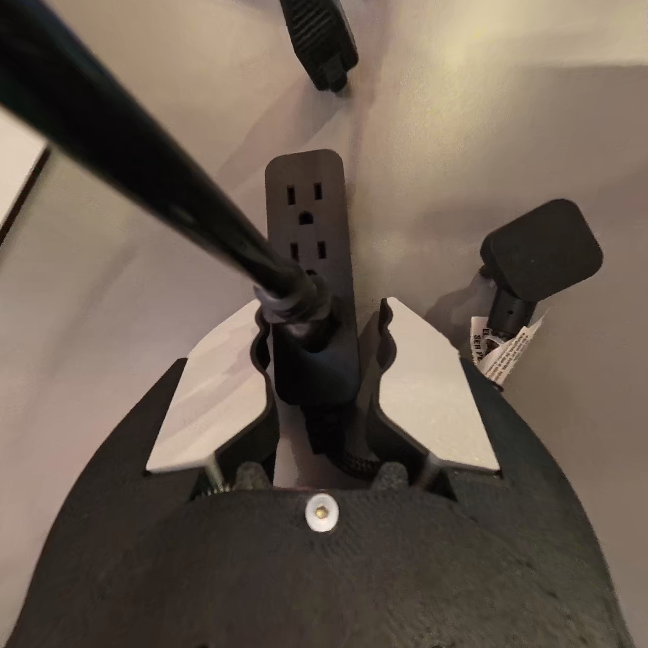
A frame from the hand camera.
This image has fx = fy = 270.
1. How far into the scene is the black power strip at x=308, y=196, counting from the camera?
Approx. 132 millimetres
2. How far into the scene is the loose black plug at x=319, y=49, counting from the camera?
Approx. 143 millimetres
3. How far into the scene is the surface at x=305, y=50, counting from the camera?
Approx. 142 millimetres
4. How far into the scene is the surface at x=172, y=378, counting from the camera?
Approx. 82 millimetres
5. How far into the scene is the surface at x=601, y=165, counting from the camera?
Approx. 157 millimetres
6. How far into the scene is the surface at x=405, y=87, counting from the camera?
Approx. 164 millimetres
